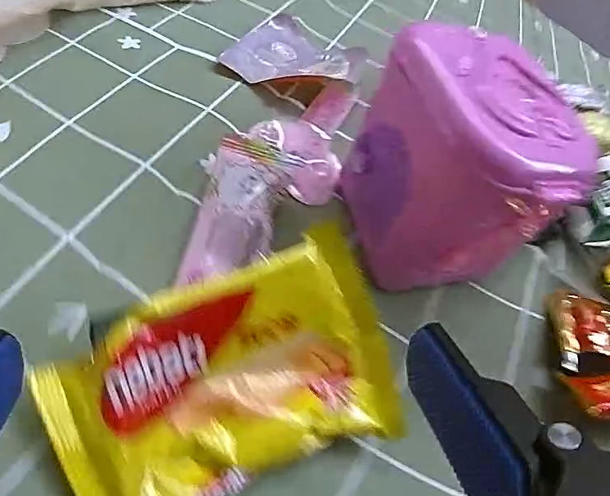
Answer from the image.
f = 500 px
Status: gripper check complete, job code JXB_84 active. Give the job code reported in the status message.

JXB_84

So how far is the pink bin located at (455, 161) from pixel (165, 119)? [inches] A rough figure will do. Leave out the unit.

6

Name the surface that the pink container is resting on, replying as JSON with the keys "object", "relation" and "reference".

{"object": "pink container", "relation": "on", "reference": "green cloth with white lines"}

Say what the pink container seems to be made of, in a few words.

Molded plastic

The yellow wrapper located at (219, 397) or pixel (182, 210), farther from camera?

pixel (182, 210)

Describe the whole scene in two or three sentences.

A shiny yellow packet with a red logo is in front, near the dark blue gripper fingers. Behind it are a pink container and some pink and clear packaging on a green surface with a white grid pattern. More colorful wrapped items are partly visible along the right edge.

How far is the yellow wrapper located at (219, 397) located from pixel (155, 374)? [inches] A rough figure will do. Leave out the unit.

1

